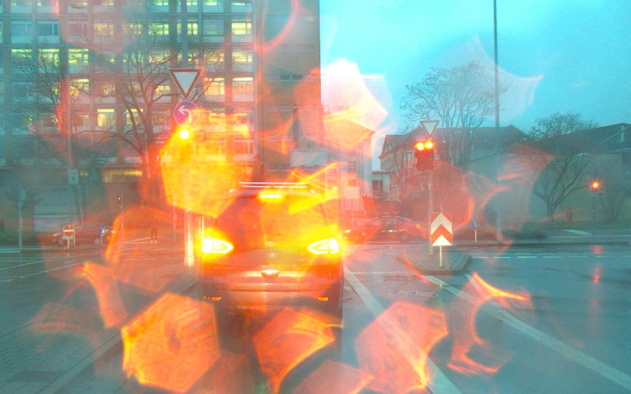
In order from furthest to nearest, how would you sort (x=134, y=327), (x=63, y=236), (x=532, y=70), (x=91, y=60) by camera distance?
(x=63, y=236) → (x=532, y=70) → (x=91, y=60) → (x=134, y=327)

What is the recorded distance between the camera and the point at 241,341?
737cm

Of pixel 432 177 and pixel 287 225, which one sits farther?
pixel 432 177

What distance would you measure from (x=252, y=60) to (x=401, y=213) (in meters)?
5.05

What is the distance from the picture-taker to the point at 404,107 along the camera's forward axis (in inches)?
725

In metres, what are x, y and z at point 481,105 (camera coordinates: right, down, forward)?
(4.68, -2.44, 18.08)

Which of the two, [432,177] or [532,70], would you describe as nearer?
[432,177]

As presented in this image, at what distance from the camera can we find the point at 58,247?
30.7 meters

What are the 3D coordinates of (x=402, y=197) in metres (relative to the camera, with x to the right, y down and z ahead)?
(2.10, 0.01, 15.48)

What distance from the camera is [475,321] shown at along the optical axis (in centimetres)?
1491

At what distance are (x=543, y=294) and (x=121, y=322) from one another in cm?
1029

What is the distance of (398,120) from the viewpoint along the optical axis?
18.5 m

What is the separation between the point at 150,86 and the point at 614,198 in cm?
4653

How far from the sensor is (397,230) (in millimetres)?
15456

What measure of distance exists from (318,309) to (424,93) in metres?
12.0

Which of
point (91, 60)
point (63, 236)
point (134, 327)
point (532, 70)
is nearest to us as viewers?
point (134, 327)

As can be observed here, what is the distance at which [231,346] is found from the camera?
741 cm

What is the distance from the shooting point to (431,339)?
15.0 meters

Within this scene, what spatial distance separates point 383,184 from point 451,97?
14.0 ft

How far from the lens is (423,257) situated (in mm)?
15358

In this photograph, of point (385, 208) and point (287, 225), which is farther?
point (385, 208)

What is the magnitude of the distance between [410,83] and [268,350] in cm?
1244

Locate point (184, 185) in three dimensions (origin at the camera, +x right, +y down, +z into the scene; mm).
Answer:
(-13794, -1123, 67352)
